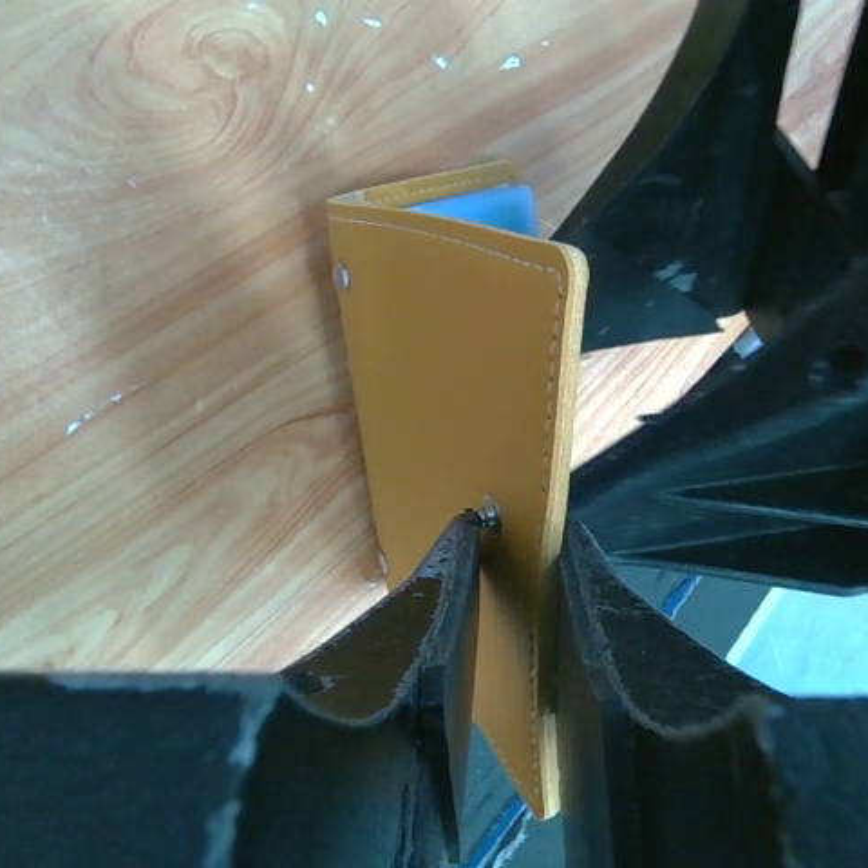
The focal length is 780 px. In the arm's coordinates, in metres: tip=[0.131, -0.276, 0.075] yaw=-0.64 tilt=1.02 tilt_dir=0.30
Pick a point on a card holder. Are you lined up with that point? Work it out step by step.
Card holder: at (462, 290)
Where the gripper would land, going straight down: (388, 498)
Error right in the picture ≈ -0.015 m, after correcting for the viewing angle (in raw pixels, the point is right of the landing spot)
Error up in the picture ≈ 0.045 m
Picture right, in the arm's axes = (cos(yaw), sin(yaw)) = (cos(-0.64), sin(-0.64)) = (0.802, -0.597)
Picture up, in the arm's axes = (-sin(yaw), cos(yaw)) = (0.597, 0.802)
Move = error right × picture right + error up × picture up = -0.015 × (0.802, -0.597) + 0.045 × (0.597, 0.802) = (0.015, 0.045) m
New position = tip + move = (0.131, -0.276) + (0.015, 0.045) = (0.146, -0.231) m
Distance to move = √(0.015² + 0.045²) = 0.047 m
Lined up (within 0.02 m)? 0.047 ≥ 0.02, so no
